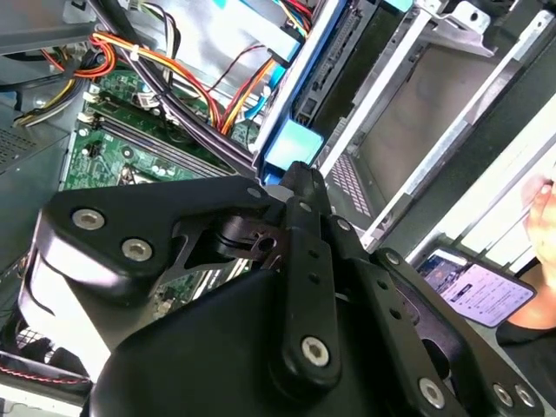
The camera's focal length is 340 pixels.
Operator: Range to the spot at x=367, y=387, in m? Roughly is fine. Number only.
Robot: 0.07
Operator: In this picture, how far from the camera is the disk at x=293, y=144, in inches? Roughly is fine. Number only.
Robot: 7
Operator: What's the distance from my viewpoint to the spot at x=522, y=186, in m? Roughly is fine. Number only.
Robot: 0.36
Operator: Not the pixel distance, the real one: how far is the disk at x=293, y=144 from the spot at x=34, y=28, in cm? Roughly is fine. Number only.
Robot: 17
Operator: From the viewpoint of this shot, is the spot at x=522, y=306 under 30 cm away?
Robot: No
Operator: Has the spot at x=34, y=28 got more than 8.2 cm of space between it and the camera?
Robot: Yes
